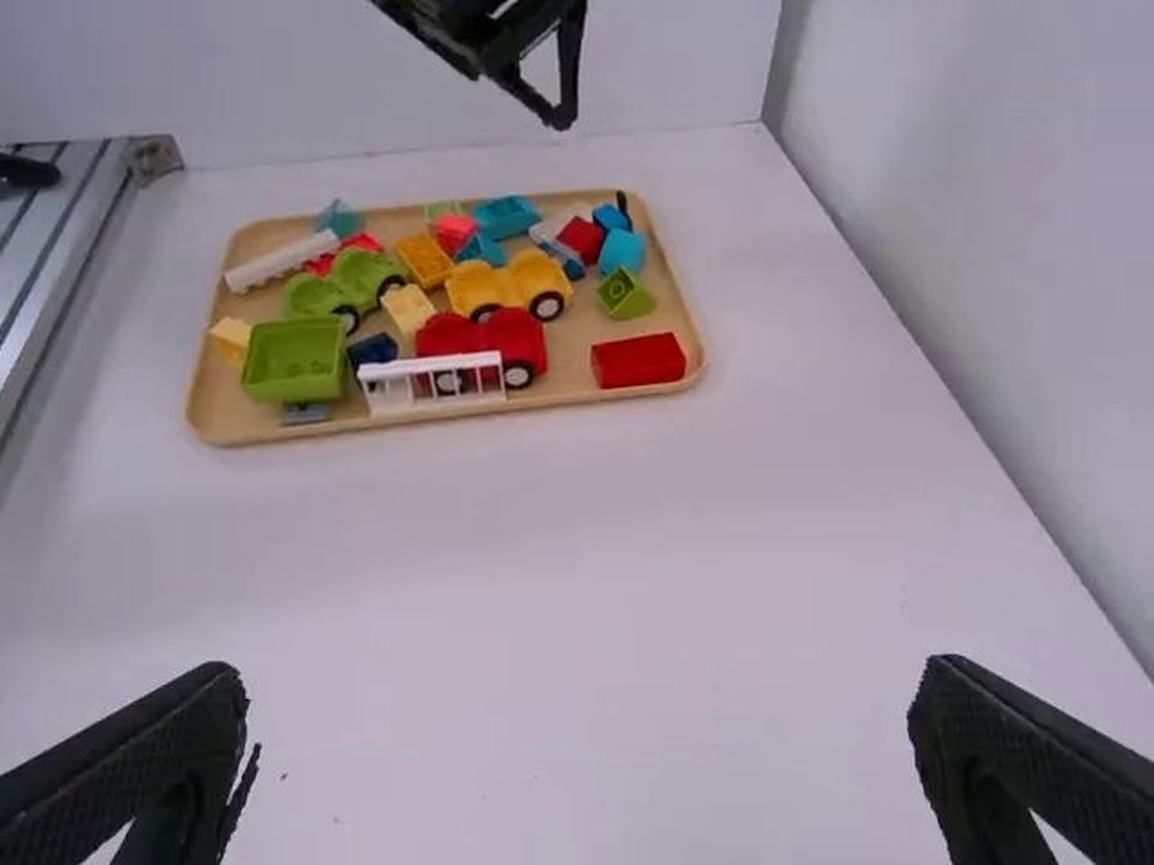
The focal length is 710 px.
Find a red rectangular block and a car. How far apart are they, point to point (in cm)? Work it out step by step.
Red rectangular block: pixel (651, 359), depth ≈ 51.5 cm
Car: pixel (511, 332), depth ≈ 52.2 cm
Gap across the image ≈ 10.5 cm
Depth gap = 52.2 - 51.5 = 0.7 cm
Total distance = sqrt(gap across the image^2 + depth gap^2) = sqrt(10.5^2 + 0.7^2) = 10.5 cm
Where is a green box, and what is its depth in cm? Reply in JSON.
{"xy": [294, 361], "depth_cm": 50.4}
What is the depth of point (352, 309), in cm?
55.8
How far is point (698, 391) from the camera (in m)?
0.529
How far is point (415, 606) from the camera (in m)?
0.415
